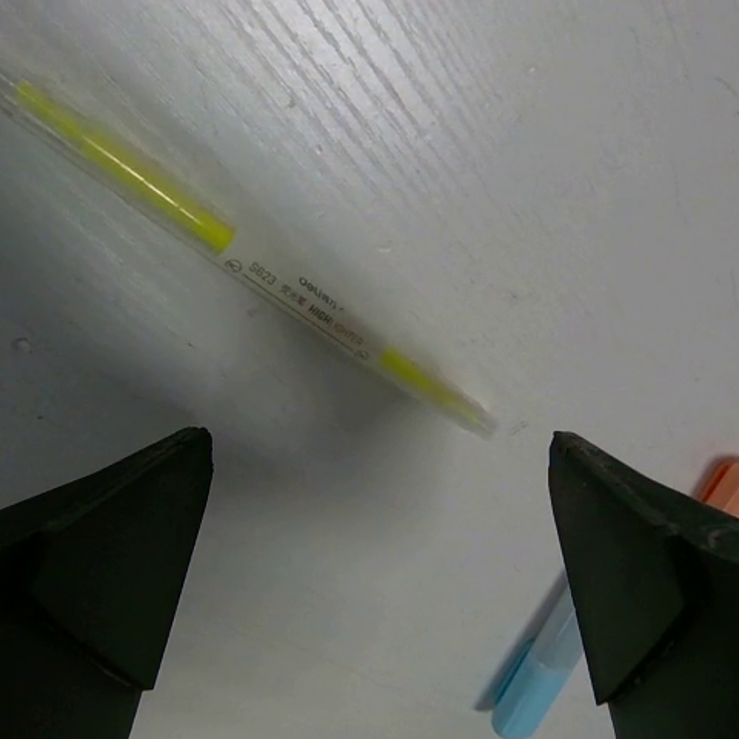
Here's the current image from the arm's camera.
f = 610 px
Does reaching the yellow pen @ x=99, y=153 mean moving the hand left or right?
I'm going with left.
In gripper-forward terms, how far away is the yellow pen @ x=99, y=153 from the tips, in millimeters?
About 27mm along the axis.
